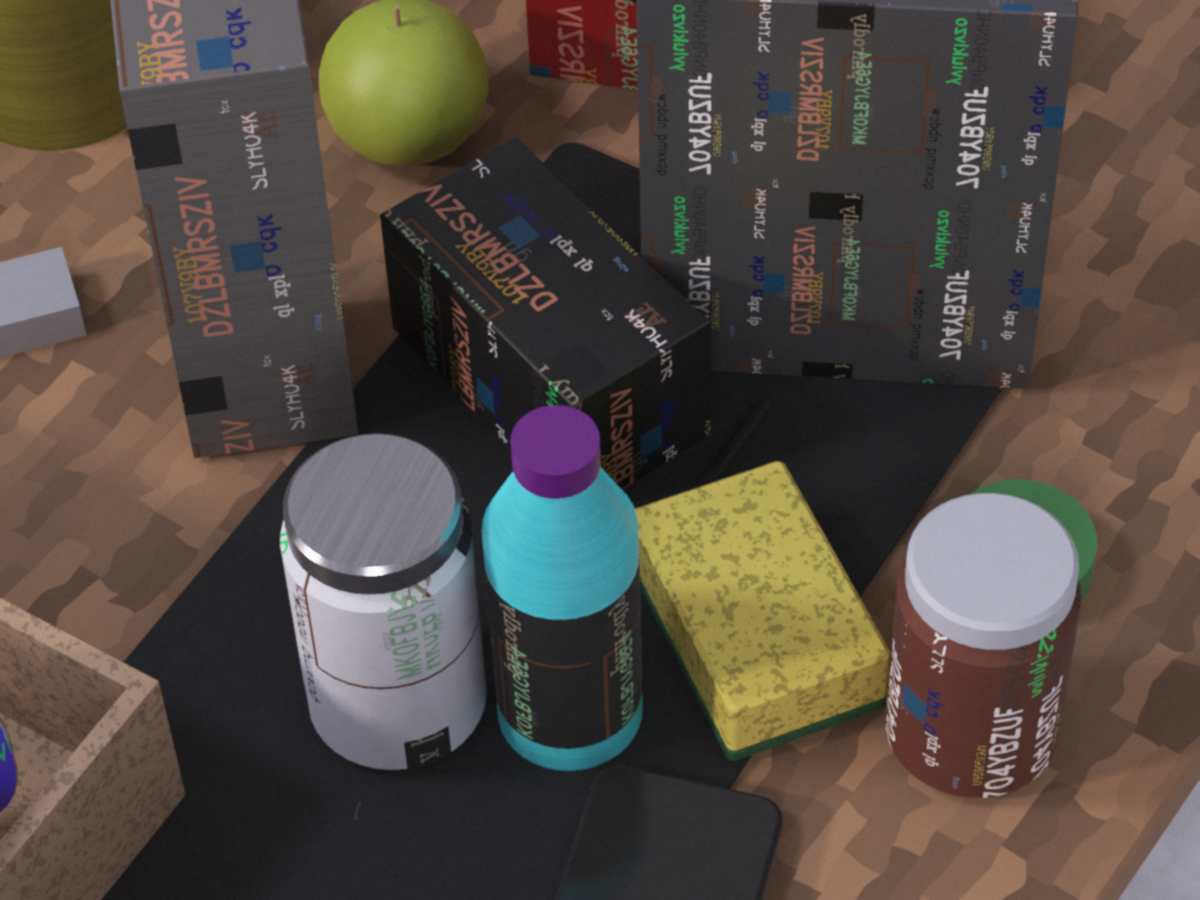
Input: How long is the sponge seen at 759,611 in actual size (cm)?
Output: 10.4 cm
Input: Width of the sponge seen at 759,611 greater than 10 cm?
Output: no
Input: Is the bottle small enough across to fit a 3 cm opening?
Output: no
